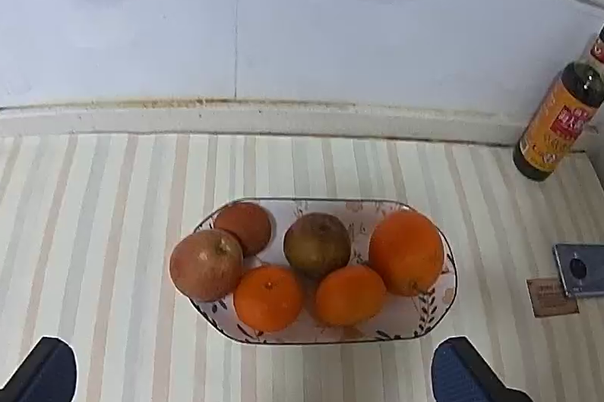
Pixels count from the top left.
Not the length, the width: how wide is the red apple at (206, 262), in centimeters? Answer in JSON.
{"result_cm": 6.6}
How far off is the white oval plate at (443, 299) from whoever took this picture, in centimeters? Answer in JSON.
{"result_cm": 44.3}
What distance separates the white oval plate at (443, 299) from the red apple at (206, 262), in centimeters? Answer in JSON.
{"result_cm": 24.5}
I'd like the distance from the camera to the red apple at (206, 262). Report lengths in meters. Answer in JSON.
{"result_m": 0.393}
